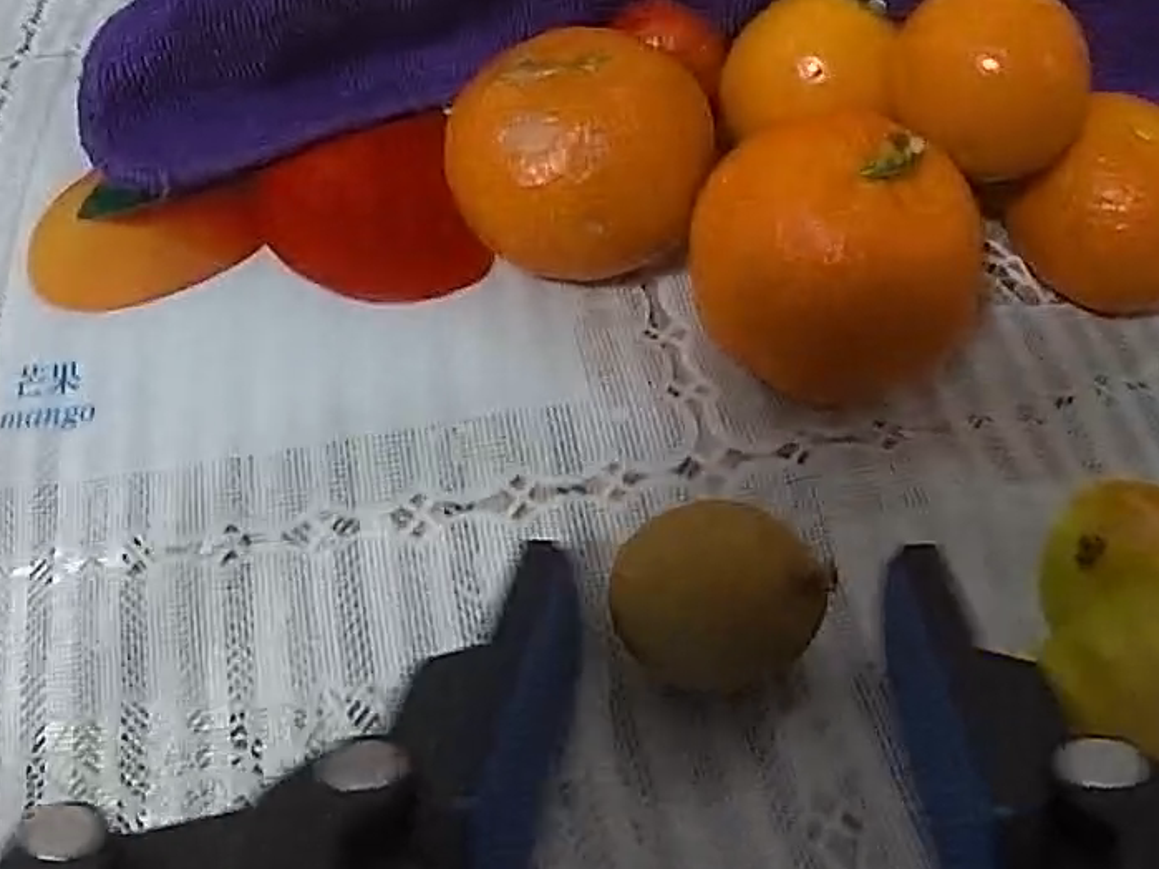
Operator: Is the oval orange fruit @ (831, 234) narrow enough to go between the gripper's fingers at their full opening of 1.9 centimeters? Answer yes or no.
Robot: no
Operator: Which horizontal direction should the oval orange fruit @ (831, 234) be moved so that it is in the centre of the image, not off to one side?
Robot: left
